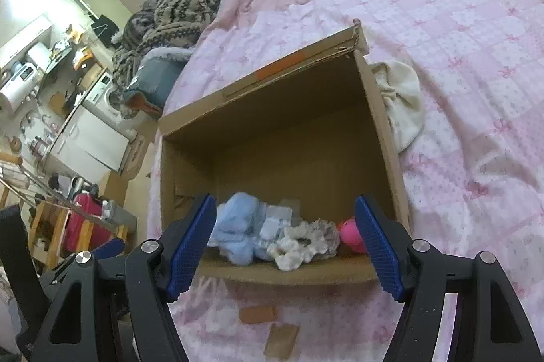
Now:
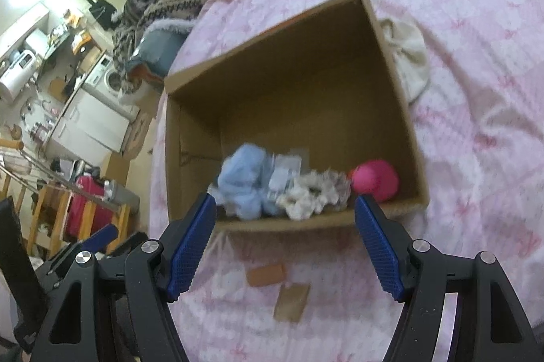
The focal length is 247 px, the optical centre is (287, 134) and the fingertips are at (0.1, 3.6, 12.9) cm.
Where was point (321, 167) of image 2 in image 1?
[311, 219]
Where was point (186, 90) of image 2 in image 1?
[179, 134]
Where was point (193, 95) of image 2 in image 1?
[188, 137]
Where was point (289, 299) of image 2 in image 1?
[279, 338]
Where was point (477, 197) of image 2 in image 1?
[465, 248]
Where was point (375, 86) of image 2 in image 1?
[367, 136]
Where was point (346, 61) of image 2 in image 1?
[338, 109]
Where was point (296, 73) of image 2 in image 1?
[289, 120]
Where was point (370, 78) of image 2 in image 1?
[360, 128]
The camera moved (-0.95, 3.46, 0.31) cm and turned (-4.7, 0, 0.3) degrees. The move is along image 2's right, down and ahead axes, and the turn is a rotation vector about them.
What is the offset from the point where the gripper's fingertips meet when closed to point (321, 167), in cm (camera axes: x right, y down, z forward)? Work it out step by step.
In image 1: (311, 219)
Lens distortion: too large to triangulate
Depth ≈ 28.4 cm
Right of the camera = (x − centre x) × depth / focal length = (321 − 287) × 28.4 / 247 = 3.9 cm
Down from the camera = (y − centre y) × depth / focal length = (167 − 134) × 28.4 / 247 = 3.8 cm
From the fingertips = (right, down, depth) − fingertips = (3.9, 3.8, 28.4) − (0.1, 3.6, 12.9) = (3.8, 0.2, 15.5) cm
Between the fingers? no
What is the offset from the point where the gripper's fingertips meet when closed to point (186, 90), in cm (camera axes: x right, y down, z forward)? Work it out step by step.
In image 1: (179, 134)
Lens distortion: too large to triangulate
Depth ≈ 31.1 cm
Right of the camera ≈ -13.7 cm
Down from the camera ≈ -6.0 cm
From the fingertips = (right, down, depth) − fingertips = (-13.7, -6.0, 31.1) − (0.1, 3.6, 12.9) = (-13.8, -9.6, 18.2) cm
Between the fingers? no
